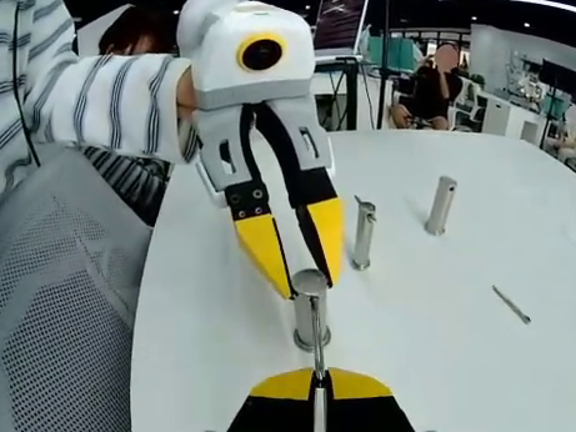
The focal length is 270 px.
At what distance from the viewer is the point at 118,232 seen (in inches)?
10.40

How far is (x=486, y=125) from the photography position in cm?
253.3

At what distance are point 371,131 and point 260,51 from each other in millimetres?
511

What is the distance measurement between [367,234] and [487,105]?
3610mm

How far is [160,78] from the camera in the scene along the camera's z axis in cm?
19.1

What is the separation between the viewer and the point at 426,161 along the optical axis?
1.414ft

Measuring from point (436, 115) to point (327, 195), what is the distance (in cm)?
233.2

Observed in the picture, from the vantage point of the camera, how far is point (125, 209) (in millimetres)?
291

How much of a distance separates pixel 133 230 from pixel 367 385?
30.7 cm

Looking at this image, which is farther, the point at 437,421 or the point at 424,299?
the point at 424,299

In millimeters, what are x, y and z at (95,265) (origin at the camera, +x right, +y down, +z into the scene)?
(-199, 42, 217)

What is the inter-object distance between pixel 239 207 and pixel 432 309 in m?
0.170

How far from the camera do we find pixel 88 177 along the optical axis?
9.67 inches

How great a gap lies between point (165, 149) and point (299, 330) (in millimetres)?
194

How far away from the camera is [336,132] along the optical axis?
56.5 centimetres

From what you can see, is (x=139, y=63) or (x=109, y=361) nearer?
(x=109, y=361)

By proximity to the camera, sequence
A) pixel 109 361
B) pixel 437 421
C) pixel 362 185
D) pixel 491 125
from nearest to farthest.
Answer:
pixel 437 421 < pixel 109 361 < pixel 362 185 < pixel 491 125

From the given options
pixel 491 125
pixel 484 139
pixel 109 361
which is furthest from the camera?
pixel 491 125

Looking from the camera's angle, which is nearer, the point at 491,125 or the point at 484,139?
the point at 484,139

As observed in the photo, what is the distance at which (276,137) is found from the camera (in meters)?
0.175

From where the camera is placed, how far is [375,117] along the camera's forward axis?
6.409 ft

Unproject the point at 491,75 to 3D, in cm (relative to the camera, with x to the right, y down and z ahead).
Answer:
(385.2, -299.8, 351.2)

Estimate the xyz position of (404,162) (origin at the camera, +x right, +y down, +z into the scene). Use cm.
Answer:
(20.0, -9.8, 42.6)
